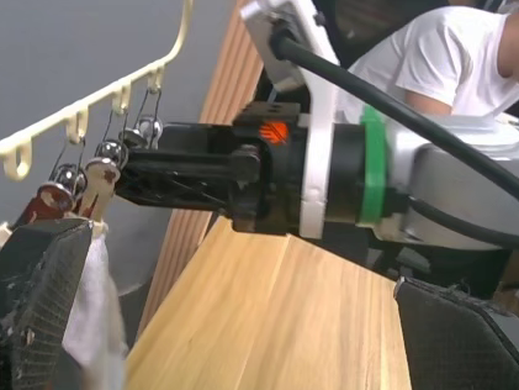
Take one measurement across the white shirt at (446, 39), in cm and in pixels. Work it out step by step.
True size ≈ 19.0 cm
Opposite edges: (433, 98), (454, 6)
Size in the image = √((454 - 433)² + (98 - 6)²) = 94 px
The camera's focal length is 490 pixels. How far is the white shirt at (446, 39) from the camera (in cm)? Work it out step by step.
Depth = focal length · true size / size in the image = 490 · 19.0 / 94 = 99.0 cm
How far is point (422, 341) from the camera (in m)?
0.10
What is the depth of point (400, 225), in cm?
22.0
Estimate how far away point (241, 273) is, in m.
0.61
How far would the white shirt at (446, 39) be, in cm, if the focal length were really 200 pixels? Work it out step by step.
Depth = focal length · true size / size in the image = 200 · 19.0 / 94 = 40.4 cm
